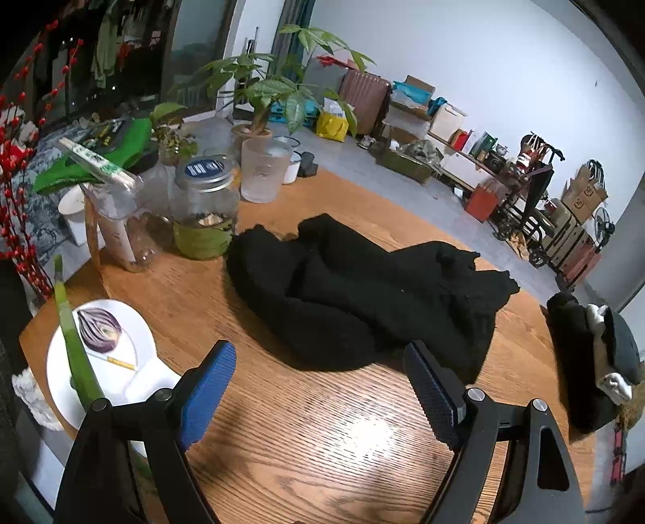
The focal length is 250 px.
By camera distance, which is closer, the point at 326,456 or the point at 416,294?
the point at 326,456

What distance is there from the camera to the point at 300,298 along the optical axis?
10.17 inches

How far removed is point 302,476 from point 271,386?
0.100 meters

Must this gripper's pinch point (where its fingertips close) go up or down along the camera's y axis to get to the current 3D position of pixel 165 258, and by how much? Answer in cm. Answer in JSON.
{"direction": "up", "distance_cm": 6.5}

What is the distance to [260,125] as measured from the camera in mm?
379

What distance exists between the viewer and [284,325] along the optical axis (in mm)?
245

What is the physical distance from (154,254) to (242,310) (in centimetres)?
14.8

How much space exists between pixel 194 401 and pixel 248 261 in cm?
21.8

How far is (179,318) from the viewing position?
0.243m

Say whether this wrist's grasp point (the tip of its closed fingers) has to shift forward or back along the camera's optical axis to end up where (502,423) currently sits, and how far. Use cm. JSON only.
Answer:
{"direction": "back", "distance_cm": 7.9}

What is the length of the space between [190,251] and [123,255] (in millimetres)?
93

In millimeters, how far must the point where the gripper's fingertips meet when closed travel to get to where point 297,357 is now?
141

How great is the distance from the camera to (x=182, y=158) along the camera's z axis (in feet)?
0.835

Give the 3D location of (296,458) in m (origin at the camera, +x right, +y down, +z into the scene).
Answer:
(-0.023, 0.171, 0.190)

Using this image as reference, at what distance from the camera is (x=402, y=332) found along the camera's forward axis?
10.39 inches

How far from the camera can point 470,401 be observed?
0.062 meters

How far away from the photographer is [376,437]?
0.724ft

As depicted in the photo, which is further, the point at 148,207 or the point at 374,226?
the point at 374,226

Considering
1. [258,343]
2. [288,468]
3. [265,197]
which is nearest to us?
[288,468]

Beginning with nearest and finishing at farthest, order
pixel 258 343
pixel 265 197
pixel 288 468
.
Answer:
pixel 288 468 → pixel 258 343 → pixel 265 197

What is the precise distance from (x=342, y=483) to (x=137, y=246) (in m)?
0.349

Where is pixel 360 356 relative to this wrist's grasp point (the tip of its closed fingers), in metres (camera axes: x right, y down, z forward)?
(0.043, 0.048, 0.126)

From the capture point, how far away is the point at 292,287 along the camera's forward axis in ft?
0.890

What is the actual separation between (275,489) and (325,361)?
0.147 metres

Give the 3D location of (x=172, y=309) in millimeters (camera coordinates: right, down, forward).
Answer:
(-173, 34, 247)

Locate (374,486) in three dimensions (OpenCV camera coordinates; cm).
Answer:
(5.6, 21.4, 18.3)
